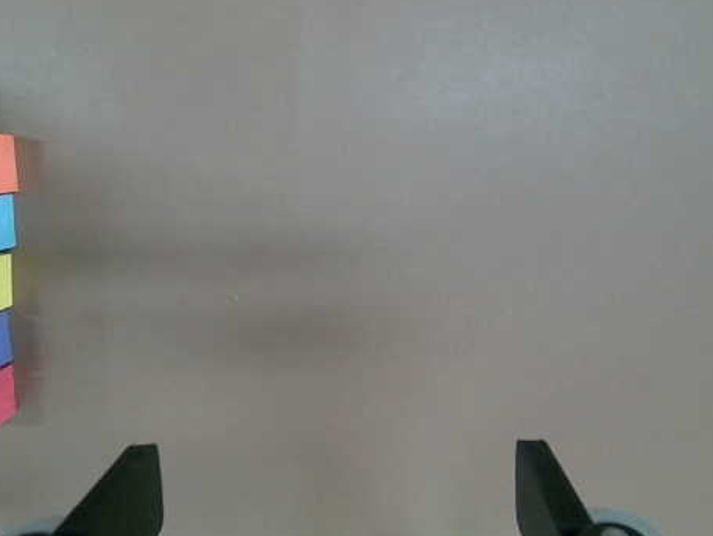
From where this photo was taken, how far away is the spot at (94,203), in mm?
Depth: 670mm.
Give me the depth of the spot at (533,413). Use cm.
That's 69.3cm.
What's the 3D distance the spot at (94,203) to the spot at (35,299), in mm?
It comes to 134mm.
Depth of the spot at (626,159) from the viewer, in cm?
Somewhere near 63.0cm.
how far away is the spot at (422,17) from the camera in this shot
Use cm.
Looks like 61.2cm.
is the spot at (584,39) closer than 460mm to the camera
no
